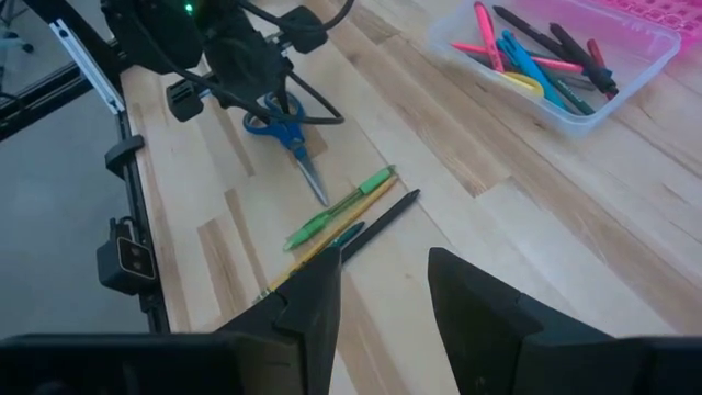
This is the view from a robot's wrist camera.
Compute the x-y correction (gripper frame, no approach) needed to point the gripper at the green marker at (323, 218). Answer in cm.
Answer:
Left by 4.1 cm, down by 9.0 cm.
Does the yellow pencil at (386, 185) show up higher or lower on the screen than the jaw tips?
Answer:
Higher.
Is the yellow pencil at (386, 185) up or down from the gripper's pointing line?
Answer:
Down.
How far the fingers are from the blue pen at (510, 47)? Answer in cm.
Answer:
37.2 cm.
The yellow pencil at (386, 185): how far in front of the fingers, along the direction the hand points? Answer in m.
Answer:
0.256 m.
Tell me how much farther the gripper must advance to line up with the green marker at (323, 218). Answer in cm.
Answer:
23.9 cm.
